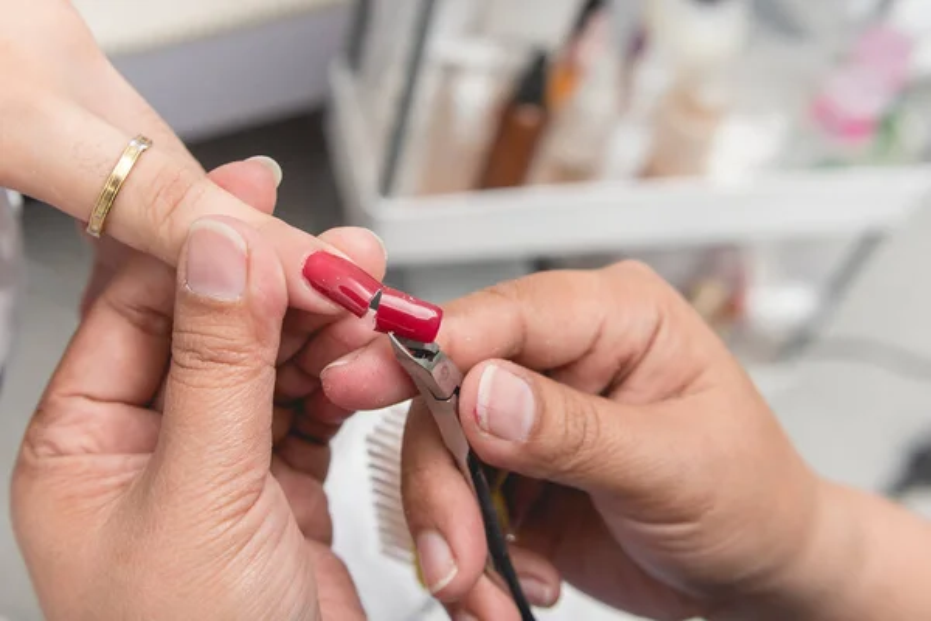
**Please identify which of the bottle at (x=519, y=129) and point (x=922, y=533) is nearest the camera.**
Point (x=922, y=533)

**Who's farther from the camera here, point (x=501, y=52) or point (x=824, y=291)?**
Point (x=824, y=291)

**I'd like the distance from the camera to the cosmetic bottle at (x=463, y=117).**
~114.7 cm

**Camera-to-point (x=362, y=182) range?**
~116.3 cm

